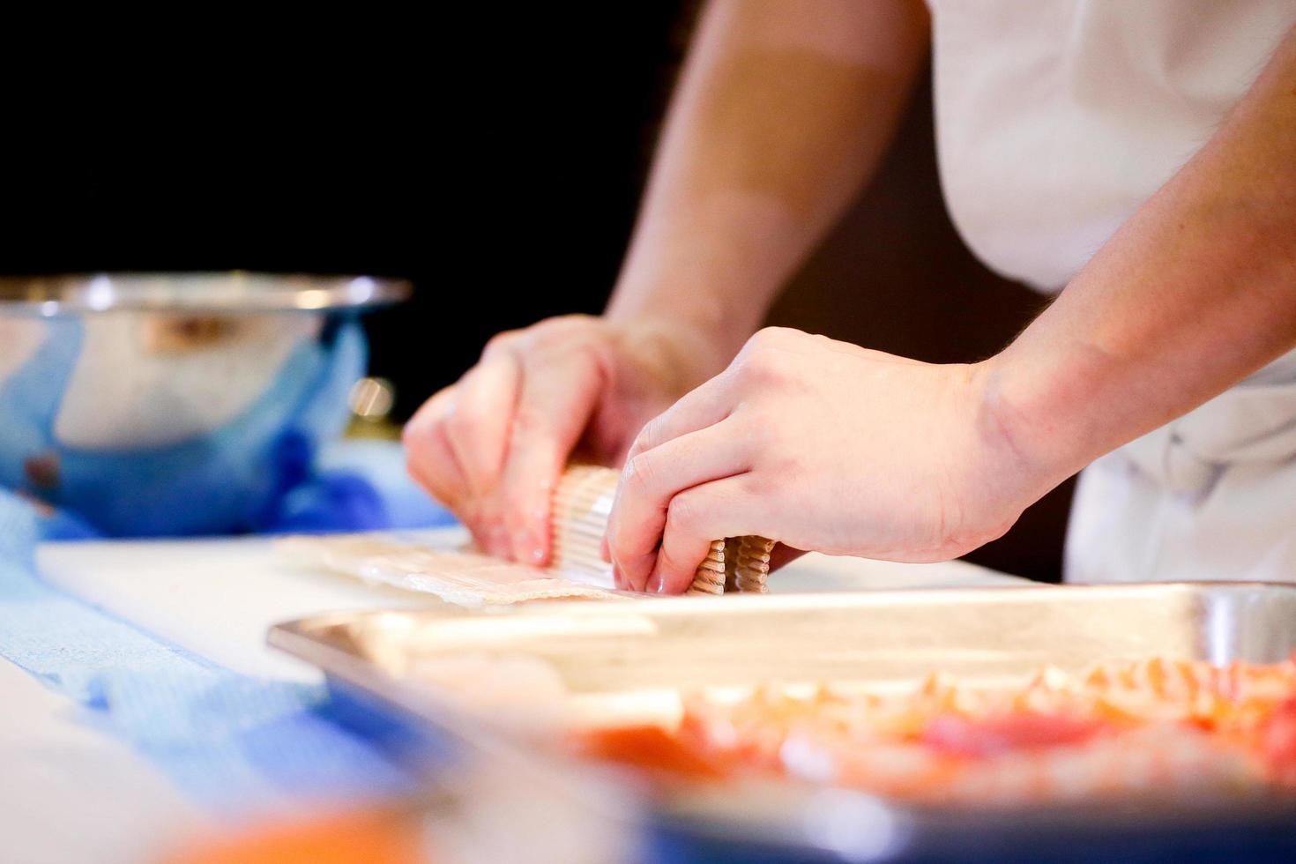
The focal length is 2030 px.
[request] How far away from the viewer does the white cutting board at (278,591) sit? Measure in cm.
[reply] 71.9 cm.
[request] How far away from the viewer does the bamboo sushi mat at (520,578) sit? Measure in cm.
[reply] 66.4 cm.
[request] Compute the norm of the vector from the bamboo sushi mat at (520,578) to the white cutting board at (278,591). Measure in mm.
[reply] 105 mm
